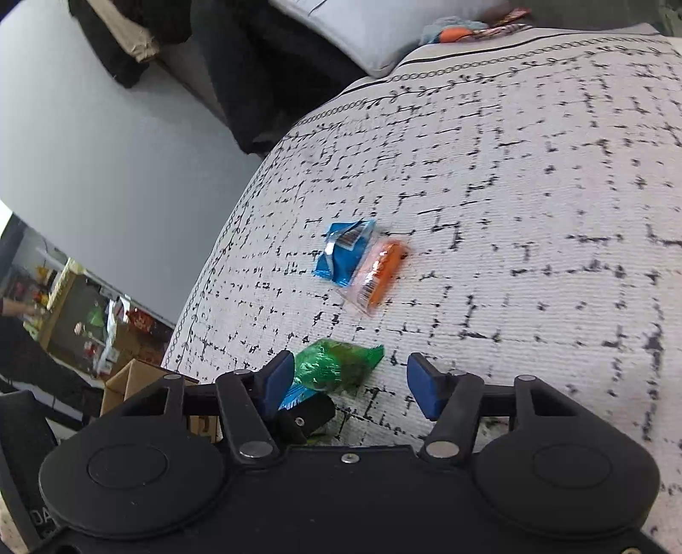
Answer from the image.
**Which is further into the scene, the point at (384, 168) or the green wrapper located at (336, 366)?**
the point at (384, 168)

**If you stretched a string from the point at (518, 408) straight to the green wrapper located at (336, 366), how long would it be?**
10.8 centimetres

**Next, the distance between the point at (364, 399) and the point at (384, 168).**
21.4 centimetres

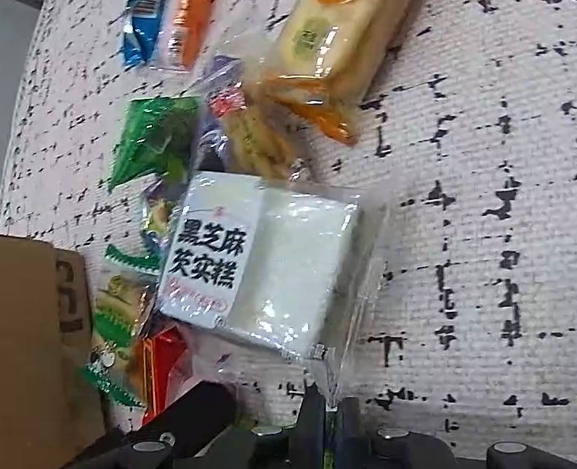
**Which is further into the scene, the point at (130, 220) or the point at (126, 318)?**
the point at (130, 220)

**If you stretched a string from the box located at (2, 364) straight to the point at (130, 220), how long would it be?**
11.3 centimetres

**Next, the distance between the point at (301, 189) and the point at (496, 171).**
6.1 centimetres

